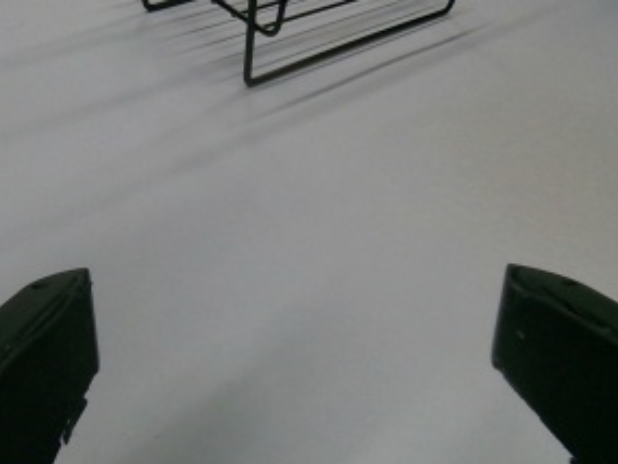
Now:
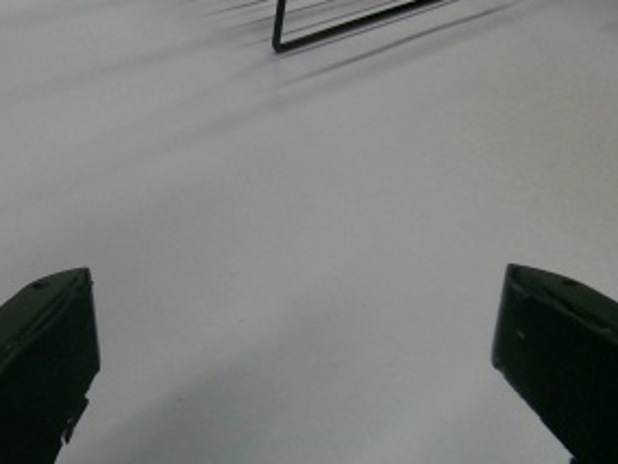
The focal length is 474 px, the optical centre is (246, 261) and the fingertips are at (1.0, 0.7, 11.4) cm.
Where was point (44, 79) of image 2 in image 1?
[24, 123]
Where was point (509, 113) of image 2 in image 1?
[478, 134]
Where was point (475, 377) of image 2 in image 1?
[472, 386]
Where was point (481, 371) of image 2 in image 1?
[478, 380]
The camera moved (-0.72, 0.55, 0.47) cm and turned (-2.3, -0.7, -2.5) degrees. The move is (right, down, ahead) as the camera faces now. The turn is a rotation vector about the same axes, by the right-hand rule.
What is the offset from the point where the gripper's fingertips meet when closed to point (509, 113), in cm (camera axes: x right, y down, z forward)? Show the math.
Match in image 1: (478, 134)
Lens distortion: small, but the parallax is too slight for a reliable depth
Depth by eye ~ 24.5 cm
Right of the camera ~ 13.7 cm
Down from the camera ~ -7.8 cm
Offset = (right, down, depth) - fingertips = (13.7, -7.8, 24.5) - (1.0, 0.7, 11.4) = (12.7, -8.5, 13.1) cm
Between the fingers? no
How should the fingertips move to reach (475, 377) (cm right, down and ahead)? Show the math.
Match in image 1: (472, 386)
Lens distortion: small
Corrected for the turn = (472, 386) rotated by (2.3, 0.7, 2.5) degrees = (472, 376)
Parallax in x = 472 - 475 = -3 px, too small to triangulate
Depth by eye ~ 15.4 cm
Right of the camera = (x - centre x) * depth / focal length = (475 - 246) * 15.4 / 474 = 7.4 cm
Down from the camera = (y - centre y) * depth / focal length = (377 - 261) * 15.4 / 474 = 3.8 cm
Offset = (right, down, depth) - fingertips = (7.4, 3.8, 15.4) - (1.0, 0.7, 11.4) = (6.4, 3.1, 4.0) cm
Between the fingers? no
